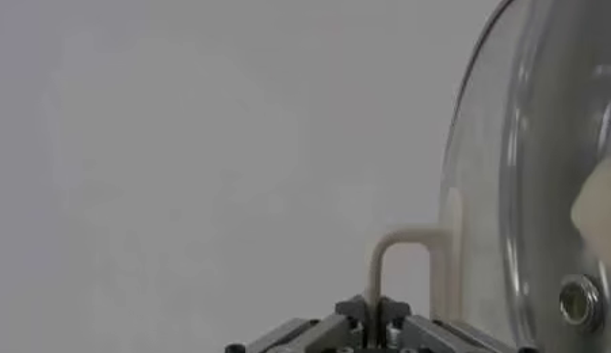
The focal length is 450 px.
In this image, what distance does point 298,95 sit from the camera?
1.708 feet

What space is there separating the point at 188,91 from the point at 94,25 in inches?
5.32

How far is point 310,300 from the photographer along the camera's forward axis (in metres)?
0.51

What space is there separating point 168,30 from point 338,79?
20.4cm

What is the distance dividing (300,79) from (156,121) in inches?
6.88

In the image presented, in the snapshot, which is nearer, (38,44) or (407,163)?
(407,163)

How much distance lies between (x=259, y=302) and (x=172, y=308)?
103 millimetres

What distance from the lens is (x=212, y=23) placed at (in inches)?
21.00

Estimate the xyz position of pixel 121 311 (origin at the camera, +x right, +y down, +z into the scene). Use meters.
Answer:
(-0.216, 0.159, 0.536)

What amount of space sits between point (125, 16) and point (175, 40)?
0.213 ft

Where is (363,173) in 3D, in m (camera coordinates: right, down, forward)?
(0.068, -0.004, 0.510)

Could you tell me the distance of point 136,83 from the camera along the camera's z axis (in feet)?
1.78

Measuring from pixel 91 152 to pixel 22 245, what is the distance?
0.14 metres

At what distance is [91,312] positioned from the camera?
54.0 cm

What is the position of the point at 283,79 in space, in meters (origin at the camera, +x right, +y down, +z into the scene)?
(-0.023, -0.110, 0.523)

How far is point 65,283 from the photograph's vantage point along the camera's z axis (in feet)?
1.79

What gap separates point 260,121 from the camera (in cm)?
52.5

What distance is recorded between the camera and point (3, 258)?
554 mm

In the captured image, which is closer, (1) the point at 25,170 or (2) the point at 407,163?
(2) the point at 407,163

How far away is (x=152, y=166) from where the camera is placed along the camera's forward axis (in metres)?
0.54
